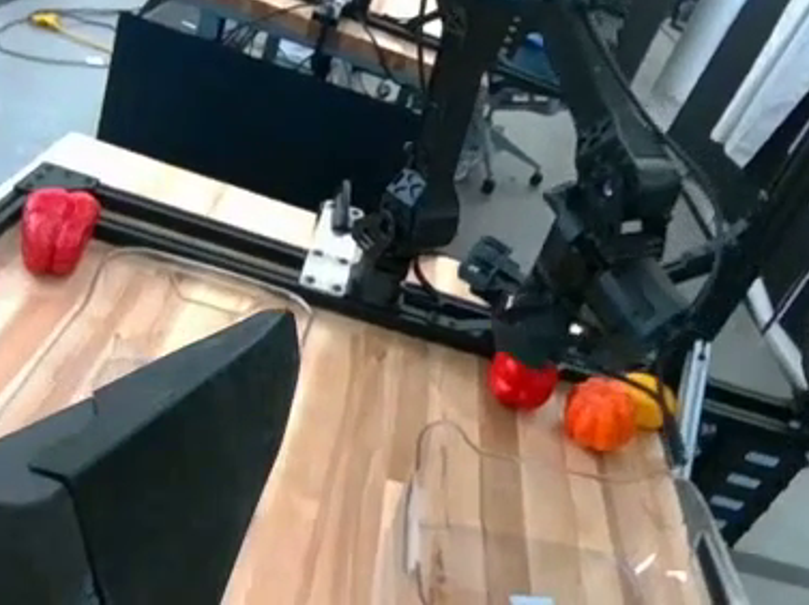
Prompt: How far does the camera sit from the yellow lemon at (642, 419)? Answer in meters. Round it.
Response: 0.77 m.

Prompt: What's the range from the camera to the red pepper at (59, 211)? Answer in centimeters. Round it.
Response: 64 cm.

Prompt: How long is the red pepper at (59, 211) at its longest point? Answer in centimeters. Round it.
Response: 8 cm.

